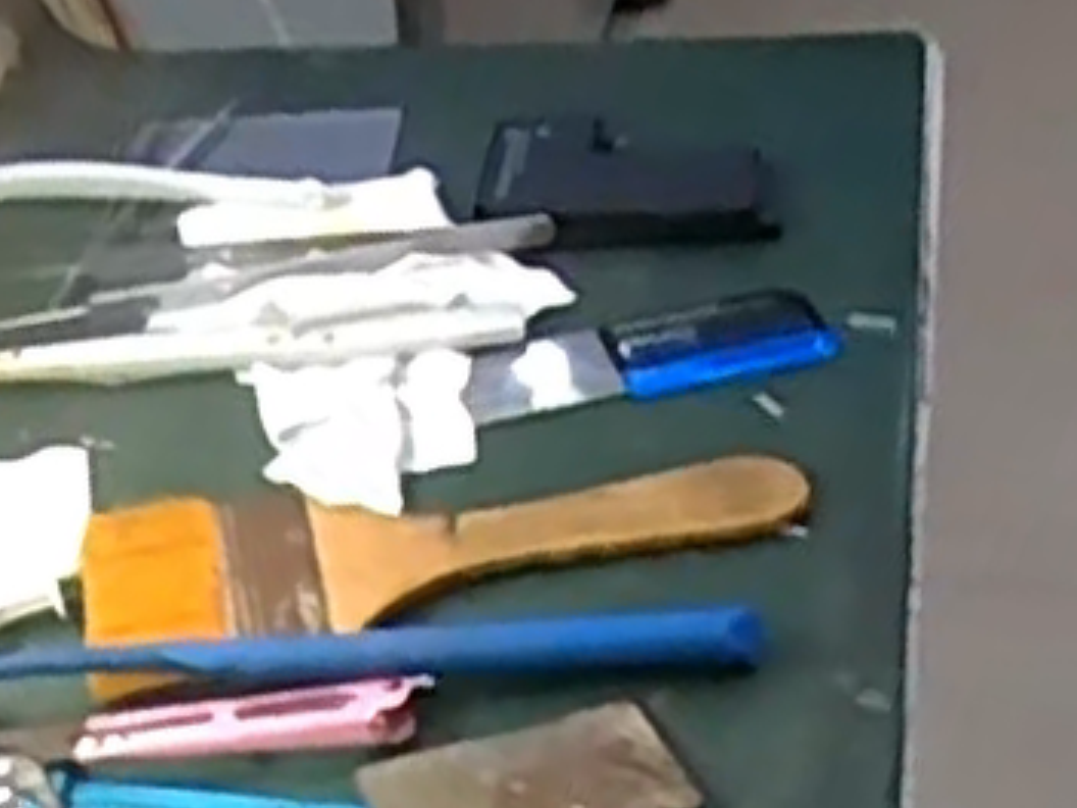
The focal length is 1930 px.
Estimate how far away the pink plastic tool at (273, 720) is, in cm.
39.7
